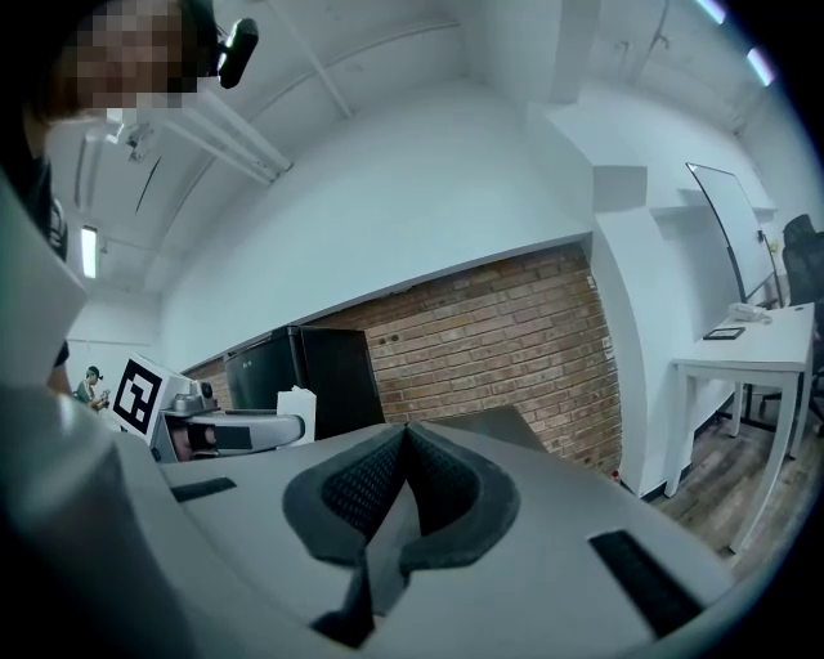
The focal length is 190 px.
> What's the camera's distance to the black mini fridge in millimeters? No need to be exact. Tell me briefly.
About 563 millimeters from the camera.
